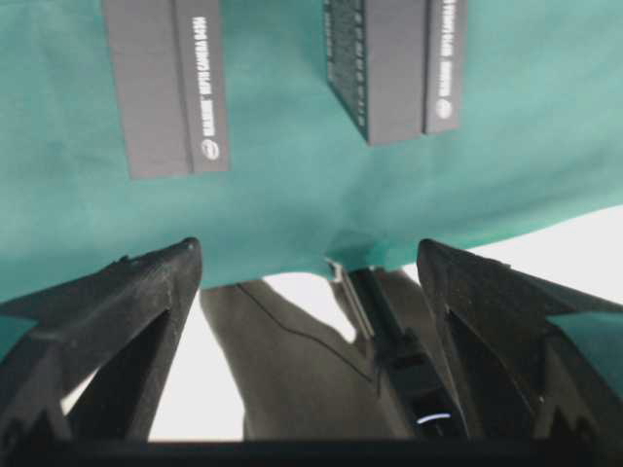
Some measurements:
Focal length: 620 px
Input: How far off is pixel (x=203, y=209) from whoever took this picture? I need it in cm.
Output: About 44.6 centimeters.
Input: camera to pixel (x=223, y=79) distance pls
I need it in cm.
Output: About 30.5 centimeters.
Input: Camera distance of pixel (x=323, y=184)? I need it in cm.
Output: About 45.9 centimeters.
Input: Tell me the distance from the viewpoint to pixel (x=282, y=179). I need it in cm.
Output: About 44.8 centimeters.
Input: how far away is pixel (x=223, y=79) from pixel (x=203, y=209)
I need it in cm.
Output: About 15.6 centimeters.
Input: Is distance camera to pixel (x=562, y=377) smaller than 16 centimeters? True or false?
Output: True.
